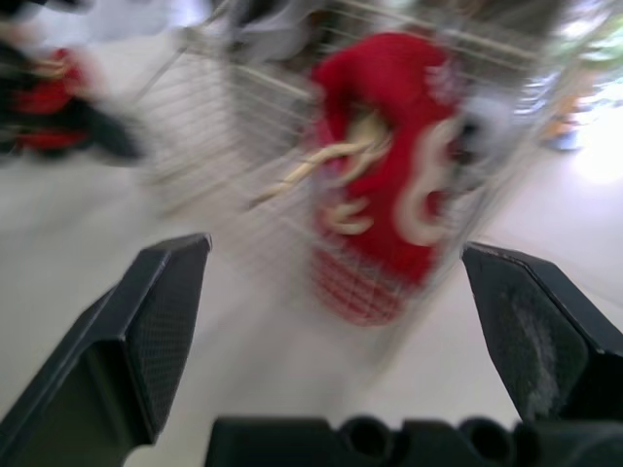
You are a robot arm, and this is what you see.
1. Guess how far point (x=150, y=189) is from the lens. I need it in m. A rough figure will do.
It's roughly 0.38 meters from the lens.
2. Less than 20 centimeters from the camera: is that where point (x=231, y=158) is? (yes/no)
No
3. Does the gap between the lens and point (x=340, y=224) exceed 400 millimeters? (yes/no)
No
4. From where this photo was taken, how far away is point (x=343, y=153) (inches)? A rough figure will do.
Looks like 7 inches.
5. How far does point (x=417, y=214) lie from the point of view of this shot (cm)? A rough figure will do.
18 centimeters.
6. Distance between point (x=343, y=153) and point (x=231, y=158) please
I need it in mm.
247 millimeters
